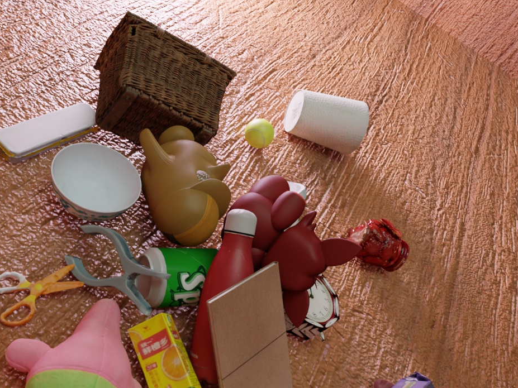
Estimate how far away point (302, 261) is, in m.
0.72
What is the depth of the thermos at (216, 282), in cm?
71.7
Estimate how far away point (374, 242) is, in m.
0.97
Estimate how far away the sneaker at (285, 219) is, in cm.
97.4
